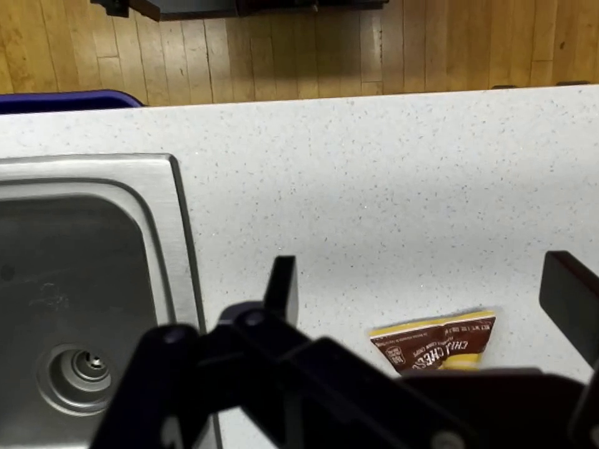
Q: I'd like to know how much farther the spot at pixel [57, 267] is than the spot at pixel [235, 140] from where the camera is. Answer in a sentence.
A: Seen from the camera, the spot at pixel [57, 267] lies further off than the spot at pixel [235, 140] by about 18.7 cm.
Q: Estimate depth: the spot at pixel [122, 271]. Answer in a sentence.
A: The estimated depth of the spot at pixel [122, 271] from the camera is 61.5 cm.
Q: Estimate the camera's range to the spot at pixel [312, 284]. Answer in a sentence.
A: Looking through the camera, the spot at pixel [312, 284] is about 46.9 cm away.
